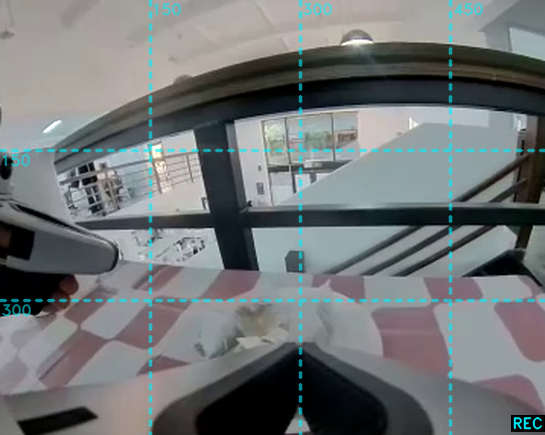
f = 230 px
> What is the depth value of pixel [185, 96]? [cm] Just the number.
34
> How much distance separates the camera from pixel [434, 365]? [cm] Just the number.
14
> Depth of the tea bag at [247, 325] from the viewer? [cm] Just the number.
20
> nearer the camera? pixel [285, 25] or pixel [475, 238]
pixel [475, 238]
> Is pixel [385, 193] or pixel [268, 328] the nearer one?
pixel [268, 328]
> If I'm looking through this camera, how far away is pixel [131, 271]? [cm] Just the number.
38
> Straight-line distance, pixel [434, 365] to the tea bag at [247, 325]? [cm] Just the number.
17
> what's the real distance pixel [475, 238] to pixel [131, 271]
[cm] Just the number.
215
